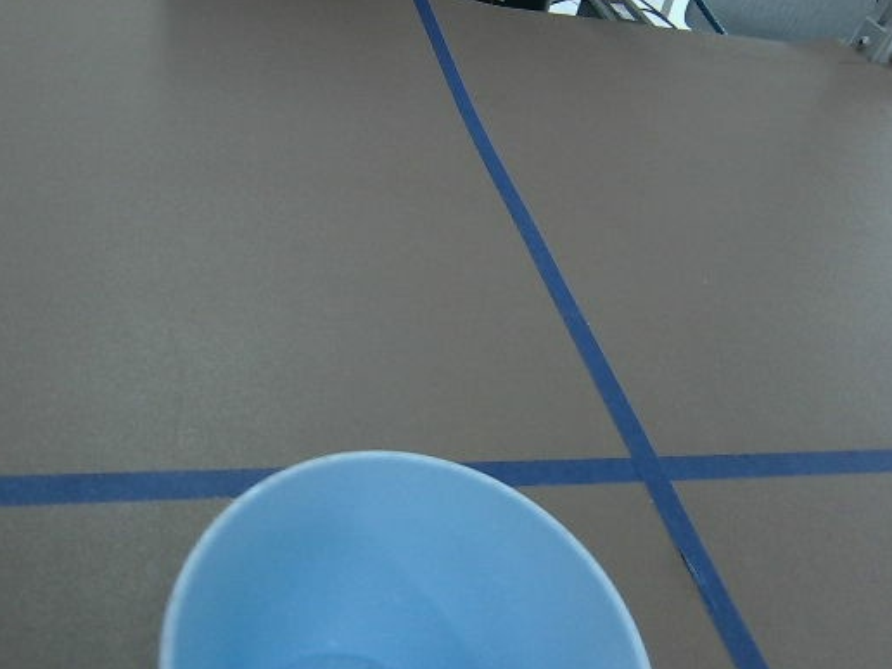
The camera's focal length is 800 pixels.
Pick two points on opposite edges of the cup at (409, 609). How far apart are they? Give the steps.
Real size ≈ 7.6 cm
Edge pixels: (168, 609), (626, 609)
Size in pixels = 626 − 168 = 458 px
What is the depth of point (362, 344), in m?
0.292
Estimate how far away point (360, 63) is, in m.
0.458
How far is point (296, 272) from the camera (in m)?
0.315
